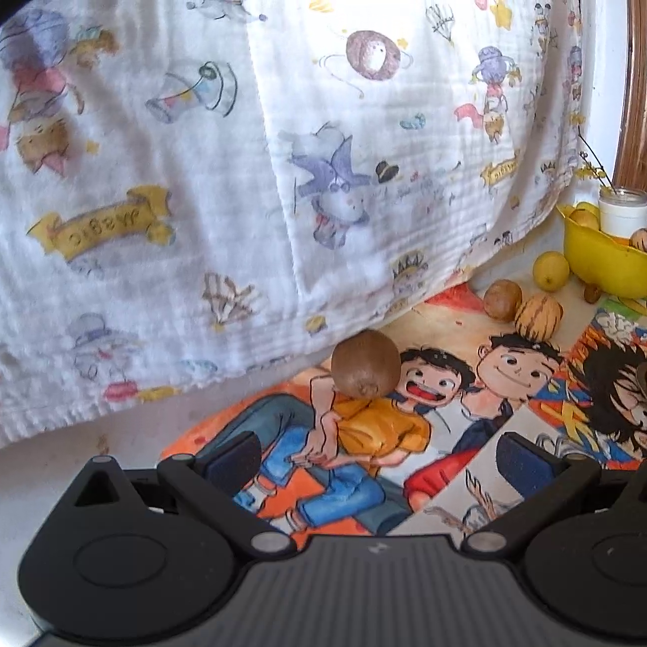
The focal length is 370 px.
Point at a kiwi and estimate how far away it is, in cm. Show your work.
Position in the image: (366, 362)
Edges: (331, 364), (400, 364)
Size in pixels = 400 − 331 = 69 px
Physical size ≈ 5.5 cm
Distance = focal length × physical size / size in pixels = 370 × 5.5 / 69 = 29.5 cm
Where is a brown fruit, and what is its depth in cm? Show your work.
Position in the image: (504, 295)
Edges: (485, 292), (519, 307)
Size in pixels = √((519 − 485)² + (307 − 292)²) = 37 px
Physical size ≈ 4.0 cm
Distance = focal length × physical size / size in pixels = 370 × 4.0 / 37 = 40.0 cm
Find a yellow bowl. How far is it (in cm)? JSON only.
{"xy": [625, 272], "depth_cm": 42.3}
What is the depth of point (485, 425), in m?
0.282
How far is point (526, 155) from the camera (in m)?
0.378
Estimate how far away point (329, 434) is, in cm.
26.2
